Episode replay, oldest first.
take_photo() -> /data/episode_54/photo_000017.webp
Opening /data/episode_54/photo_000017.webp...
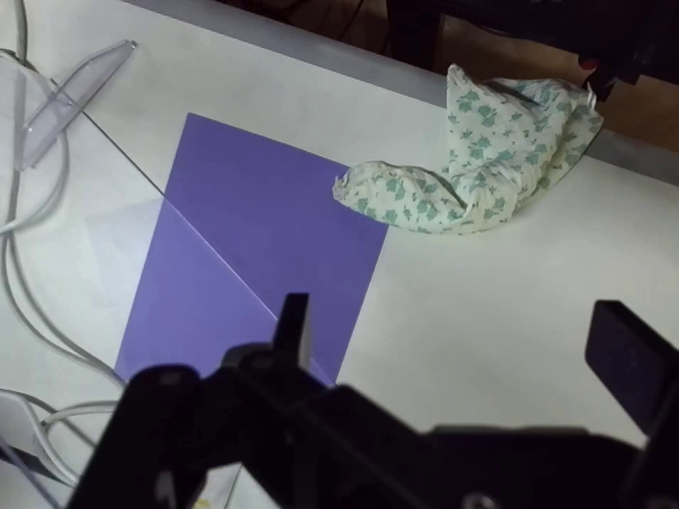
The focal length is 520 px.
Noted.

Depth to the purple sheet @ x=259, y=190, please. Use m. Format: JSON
{"value_m": 0.594}
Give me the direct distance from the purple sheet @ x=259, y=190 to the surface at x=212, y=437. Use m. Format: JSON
{"value_m": 0.498}
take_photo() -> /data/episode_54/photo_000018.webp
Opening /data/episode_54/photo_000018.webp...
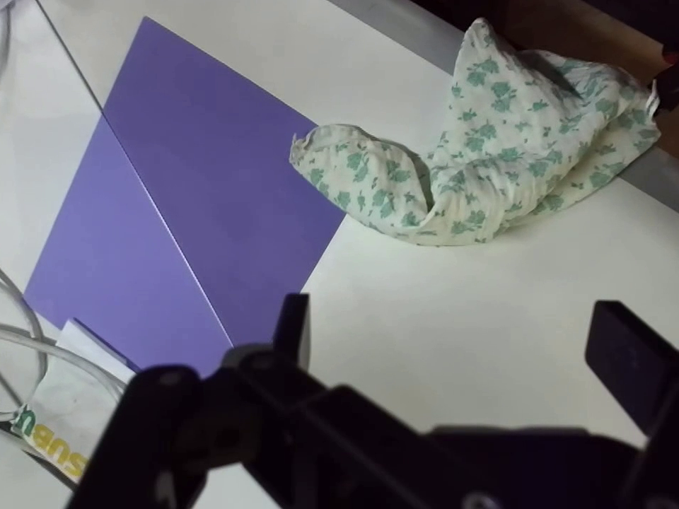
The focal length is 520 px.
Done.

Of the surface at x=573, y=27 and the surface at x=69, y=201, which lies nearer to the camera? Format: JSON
{"value": "surface at x=69, y=201"}
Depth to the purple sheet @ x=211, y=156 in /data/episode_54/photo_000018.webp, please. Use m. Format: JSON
{"value_m": 0.488}
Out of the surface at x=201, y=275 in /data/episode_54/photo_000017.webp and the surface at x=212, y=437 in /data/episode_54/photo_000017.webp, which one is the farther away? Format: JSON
{"value": "surface at x=201, y=275 in /data/episode_54/photo_000017.webp"}
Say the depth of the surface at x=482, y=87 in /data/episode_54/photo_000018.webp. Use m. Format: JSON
{"value_m": 0.409}
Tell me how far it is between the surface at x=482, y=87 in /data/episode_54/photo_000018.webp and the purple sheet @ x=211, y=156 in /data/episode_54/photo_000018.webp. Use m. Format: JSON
{"value_m": 0.250}
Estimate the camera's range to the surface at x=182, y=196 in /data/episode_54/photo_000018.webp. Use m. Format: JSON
{"value_m": 0.501}
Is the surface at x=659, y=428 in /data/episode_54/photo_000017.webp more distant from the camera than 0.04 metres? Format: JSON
{"value": true}
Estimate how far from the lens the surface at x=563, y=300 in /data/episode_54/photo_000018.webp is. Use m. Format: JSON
{"value_m": 0.426}
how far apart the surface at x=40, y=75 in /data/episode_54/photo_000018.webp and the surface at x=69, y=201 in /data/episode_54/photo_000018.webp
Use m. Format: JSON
{"value_m": 0.126}
